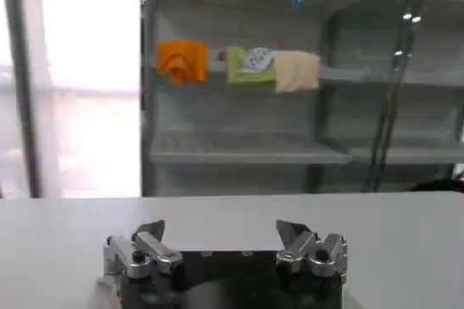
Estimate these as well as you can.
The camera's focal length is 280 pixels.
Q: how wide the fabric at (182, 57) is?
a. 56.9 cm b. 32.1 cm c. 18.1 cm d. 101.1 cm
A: c.
